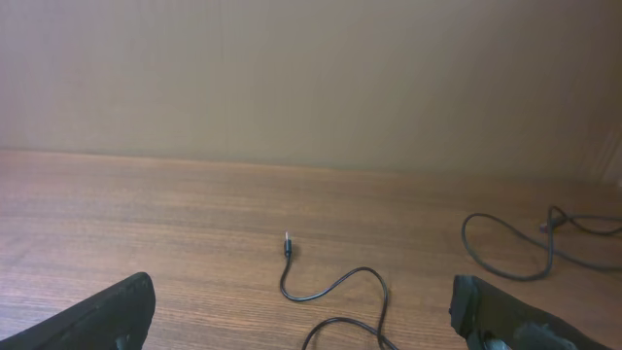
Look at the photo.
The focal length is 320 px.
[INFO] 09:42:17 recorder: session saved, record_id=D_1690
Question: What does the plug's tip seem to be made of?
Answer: The plug's tip seems to be made of metal.

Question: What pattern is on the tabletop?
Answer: The tabletop has a streaky wood-grain pattern.

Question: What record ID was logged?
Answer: The logged record ID is D_1690.

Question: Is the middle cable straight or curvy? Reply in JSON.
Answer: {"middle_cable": "curvy"}

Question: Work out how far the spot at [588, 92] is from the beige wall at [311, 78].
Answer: 489 mm

